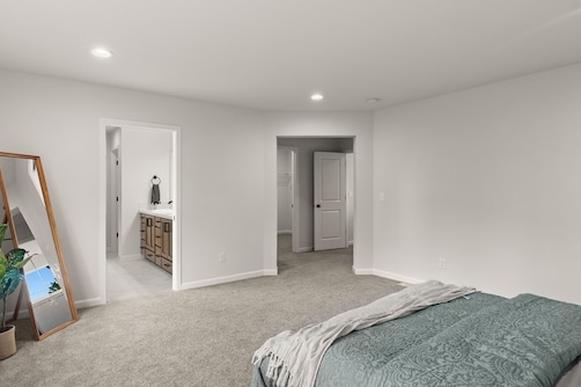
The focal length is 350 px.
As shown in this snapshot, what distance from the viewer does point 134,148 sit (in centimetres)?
660

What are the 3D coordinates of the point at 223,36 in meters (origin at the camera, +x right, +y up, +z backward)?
(-0.51, 1.21, -2.73)

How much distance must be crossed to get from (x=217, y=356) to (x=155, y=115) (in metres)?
2.91

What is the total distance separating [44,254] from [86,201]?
2.31 ft

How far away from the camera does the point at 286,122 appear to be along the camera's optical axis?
17.2 ft

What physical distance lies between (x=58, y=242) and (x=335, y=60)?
319 cm

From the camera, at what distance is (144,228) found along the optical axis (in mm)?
6395

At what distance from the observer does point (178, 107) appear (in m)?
4.43

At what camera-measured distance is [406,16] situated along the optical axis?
96.2 inches

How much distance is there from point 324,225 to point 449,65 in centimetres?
445

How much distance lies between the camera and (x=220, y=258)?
479 cm

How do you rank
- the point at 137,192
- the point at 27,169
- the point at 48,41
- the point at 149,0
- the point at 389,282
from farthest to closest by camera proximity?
the point at 137,192, the point at 389,282, the point at 27,169, the point at 48,41, the point at 149,0

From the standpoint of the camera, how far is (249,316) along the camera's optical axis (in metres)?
3.52

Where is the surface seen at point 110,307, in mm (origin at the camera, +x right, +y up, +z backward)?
(-1943, -1231, -3781)

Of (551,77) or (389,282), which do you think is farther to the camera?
(389,282)

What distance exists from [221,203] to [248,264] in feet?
3.23

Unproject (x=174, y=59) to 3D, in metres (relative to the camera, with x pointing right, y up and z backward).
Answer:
(-1.05, 1.21, -3.19)

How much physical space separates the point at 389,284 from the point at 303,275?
1232 millimetres

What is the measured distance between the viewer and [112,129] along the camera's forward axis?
22.6 ft

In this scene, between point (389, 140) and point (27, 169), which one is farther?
point (389, 140)

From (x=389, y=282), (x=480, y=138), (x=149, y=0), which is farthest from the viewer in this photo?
(x=389, y=282)

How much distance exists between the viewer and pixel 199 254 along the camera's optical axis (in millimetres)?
4608

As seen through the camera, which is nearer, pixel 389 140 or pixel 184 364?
pixel 184 364
